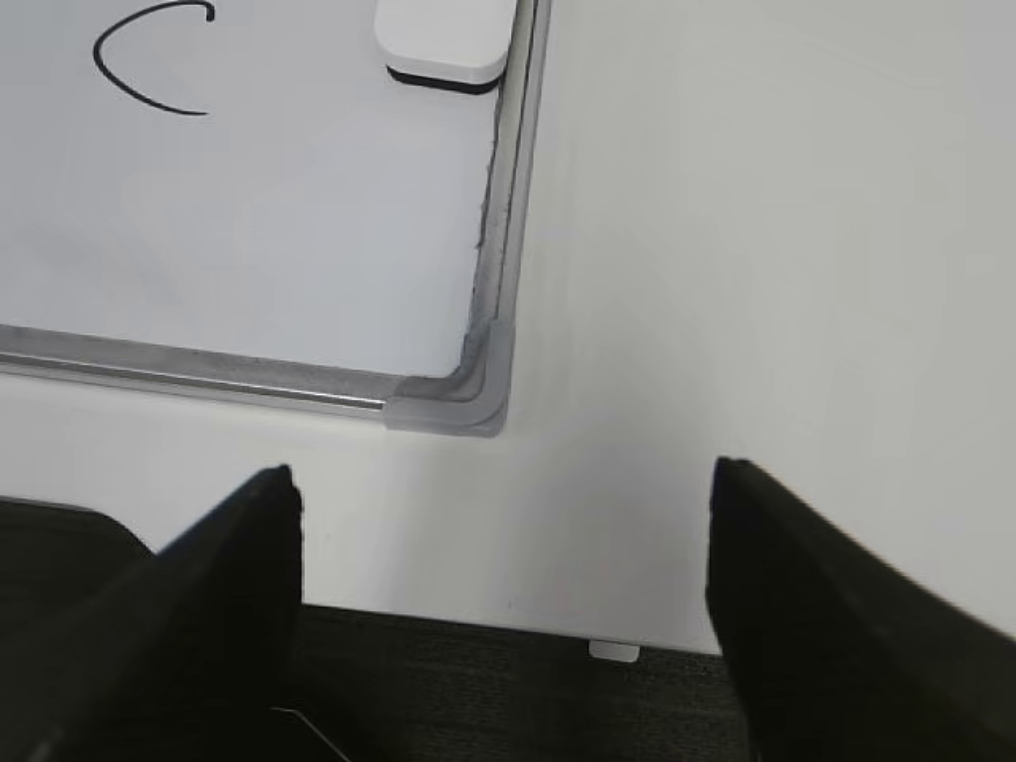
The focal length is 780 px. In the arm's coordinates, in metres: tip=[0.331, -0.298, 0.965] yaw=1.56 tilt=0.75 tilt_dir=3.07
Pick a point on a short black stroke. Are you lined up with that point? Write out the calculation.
Short black stroke: pixel (111, 75)
Where the gripper would land, going straight down: (466, 574)
Error right in the image ≈ -0.164 m
Error up in the image ≈ 0.225 m
Image right, in the arm's axes = (cos(yaw), sin(yaw)) = (cos(1.56), sin(1.56)) = (0.011, 1.000)
Image up, in the arm's axes = (-sin(yaw), cos(yaw)) = (-1.000, 0.011)
Move = error right * image right + error up * image up = -0.164 * (0.011, 1.000) + 0.225 * (-1.000, 0.011) = (-0.227, -0.162) m
New position = tip + move = (0.331, -0.298) + (-0.227, -0.162) = (0.104, -0.460) m
Length of the move = sqrt((-0.227)^2 + (-0.162)^2) = 0.279 m
Lined up (within 0.02 m)? 0.279 >= 0.02, so no
